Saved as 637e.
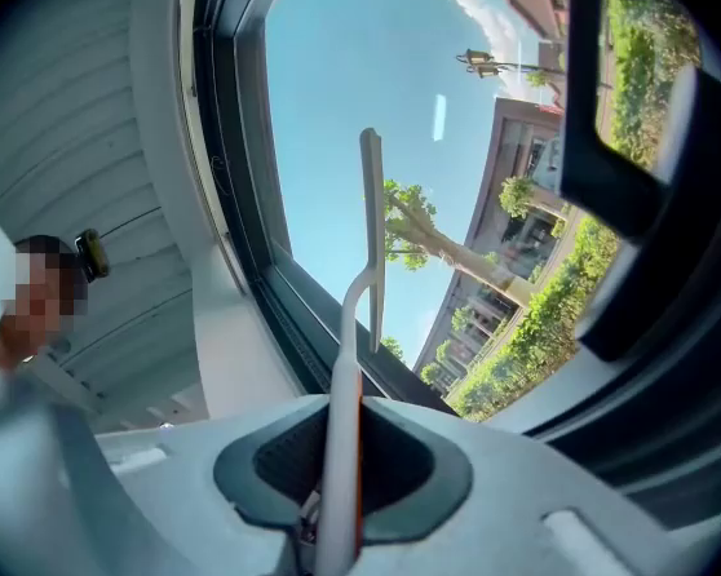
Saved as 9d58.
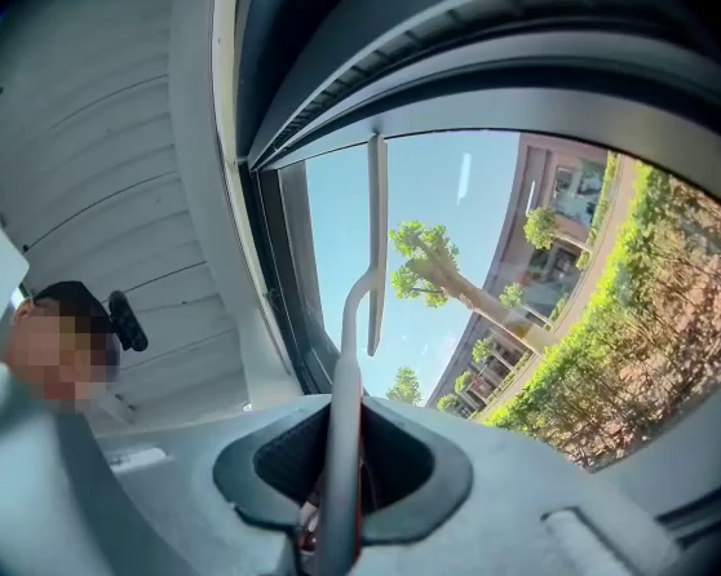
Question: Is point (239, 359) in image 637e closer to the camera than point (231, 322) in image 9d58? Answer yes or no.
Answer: yes

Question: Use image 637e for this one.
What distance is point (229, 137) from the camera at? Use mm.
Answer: 365

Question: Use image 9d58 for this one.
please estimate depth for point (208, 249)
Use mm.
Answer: 1117

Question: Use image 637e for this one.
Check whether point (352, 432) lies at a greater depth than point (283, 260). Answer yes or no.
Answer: no

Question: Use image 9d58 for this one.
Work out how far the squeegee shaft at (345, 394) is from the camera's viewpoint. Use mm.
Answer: 73

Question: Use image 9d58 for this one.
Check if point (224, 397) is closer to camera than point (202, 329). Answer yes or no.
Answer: no

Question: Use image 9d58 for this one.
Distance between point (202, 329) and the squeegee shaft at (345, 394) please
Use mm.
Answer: 1949

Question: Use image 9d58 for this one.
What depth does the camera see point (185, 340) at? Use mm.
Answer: 1331

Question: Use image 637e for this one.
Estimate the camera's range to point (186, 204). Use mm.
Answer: 860

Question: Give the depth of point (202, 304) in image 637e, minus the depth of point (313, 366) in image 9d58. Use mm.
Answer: -176

